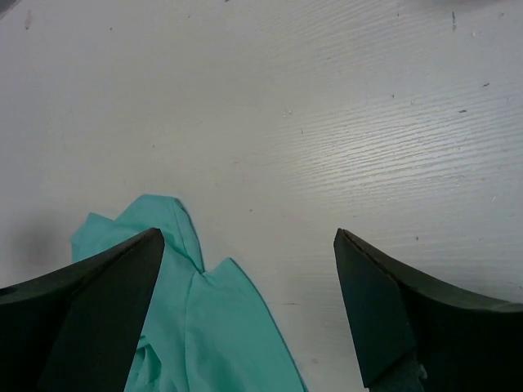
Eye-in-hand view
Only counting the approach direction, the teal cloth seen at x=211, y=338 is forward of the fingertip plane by 0.015 meters.
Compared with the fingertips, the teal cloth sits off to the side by 0.046 meters to the left.
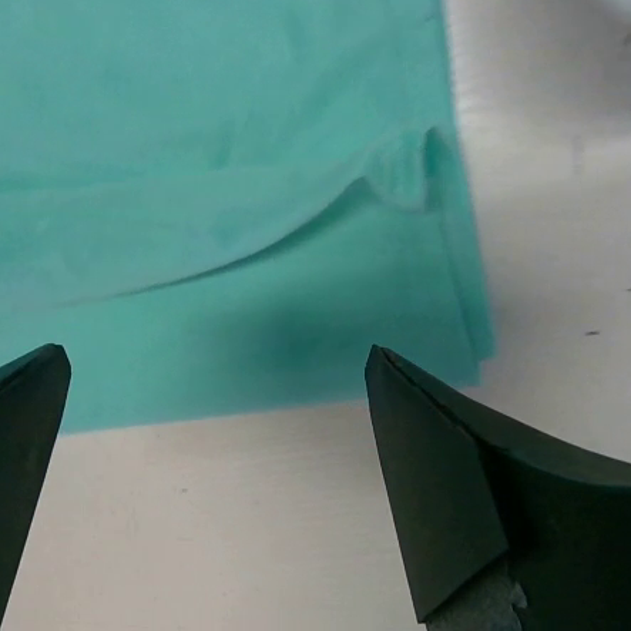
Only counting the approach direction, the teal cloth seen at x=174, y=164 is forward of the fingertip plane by 0.117 meters.
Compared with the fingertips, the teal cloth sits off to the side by 0.023 meters to the left.
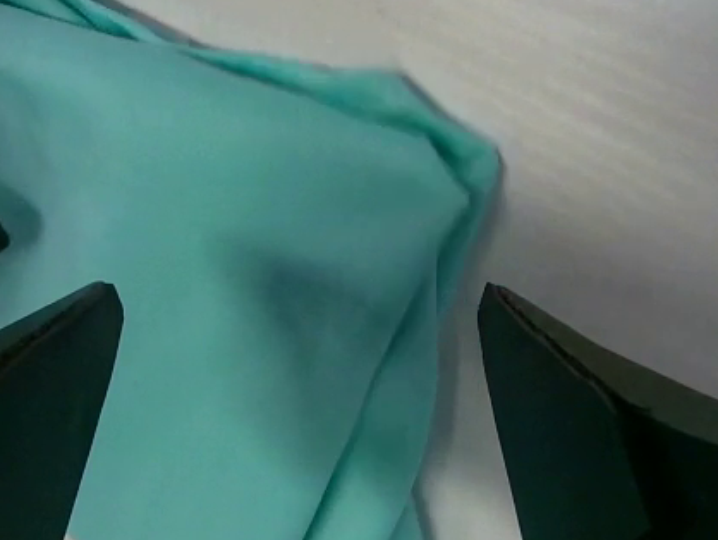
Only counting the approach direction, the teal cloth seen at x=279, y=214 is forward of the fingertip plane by 0.035 meters.
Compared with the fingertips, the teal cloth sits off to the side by 0.007 meters to the left.
